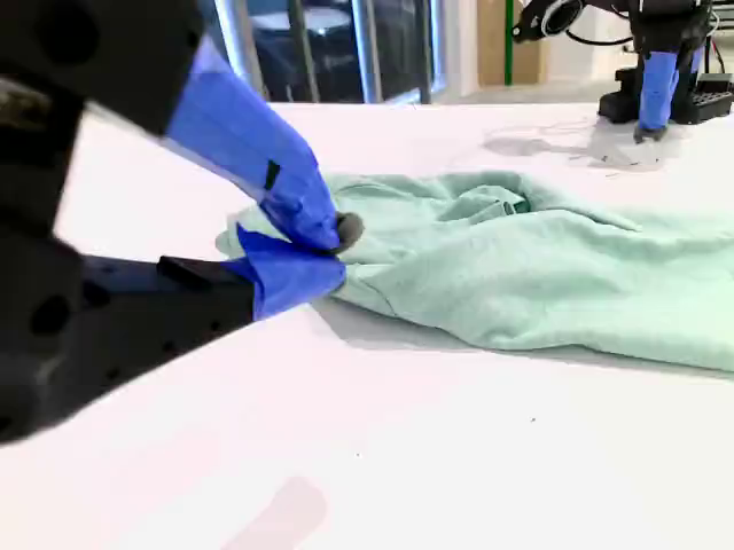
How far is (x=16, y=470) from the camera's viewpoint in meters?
0.157

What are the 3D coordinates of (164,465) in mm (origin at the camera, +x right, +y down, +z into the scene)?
(-70, 68, 156)

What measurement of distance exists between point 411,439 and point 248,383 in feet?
0.223

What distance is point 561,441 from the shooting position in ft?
0.505

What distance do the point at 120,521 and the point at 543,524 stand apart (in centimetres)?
11.3

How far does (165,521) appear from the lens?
13.8cm

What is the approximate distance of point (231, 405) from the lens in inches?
7.01

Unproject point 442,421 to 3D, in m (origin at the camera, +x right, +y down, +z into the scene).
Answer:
(0.016, 0.057, 0.165)

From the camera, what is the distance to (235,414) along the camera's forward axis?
0.174m

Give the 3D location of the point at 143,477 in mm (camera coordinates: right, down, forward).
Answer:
(-75, 71, 153)

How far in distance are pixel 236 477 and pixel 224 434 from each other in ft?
0.066

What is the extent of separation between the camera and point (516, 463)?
14.8 centimetres

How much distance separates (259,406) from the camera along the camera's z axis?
0.177 metres

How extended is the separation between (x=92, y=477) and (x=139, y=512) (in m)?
0.024

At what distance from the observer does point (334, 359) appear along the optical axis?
19.7cm

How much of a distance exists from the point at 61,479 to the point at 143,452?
2.3cm

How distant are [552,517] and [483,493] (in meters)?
0.018

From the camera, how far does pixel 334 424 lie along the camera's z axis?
166mm
